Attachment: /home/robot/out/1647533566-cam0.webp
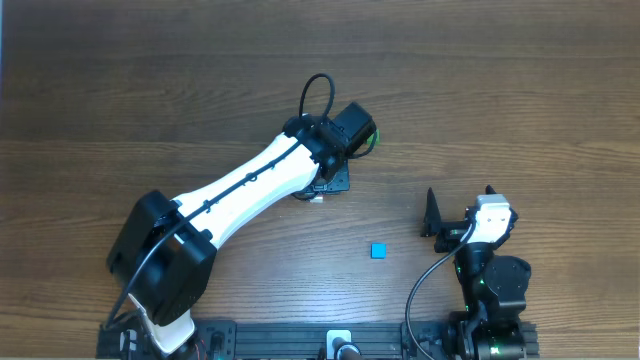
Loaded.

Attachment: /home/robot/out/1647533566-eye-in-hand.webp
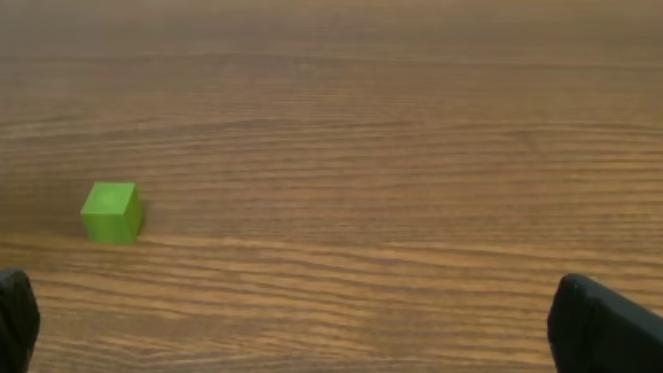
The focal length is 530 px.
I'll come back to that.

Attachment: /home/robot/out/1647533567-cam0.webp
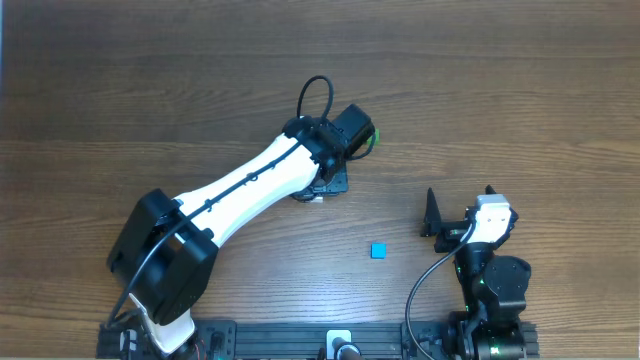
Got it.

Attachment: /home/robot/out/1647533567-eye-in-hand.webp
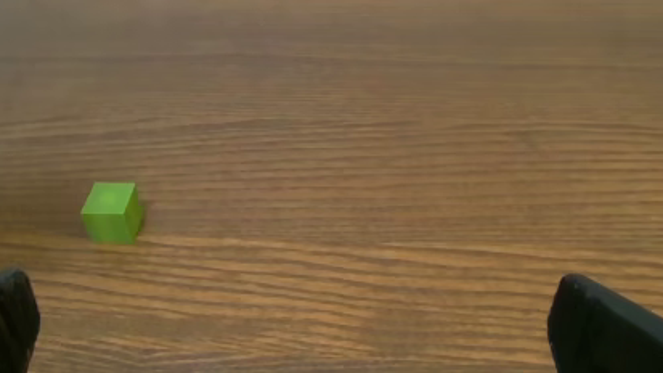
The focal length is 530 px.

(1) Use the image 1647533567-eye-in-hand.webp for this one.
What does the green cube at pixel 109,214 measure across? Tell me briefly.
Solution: That'd be about 36 mm.
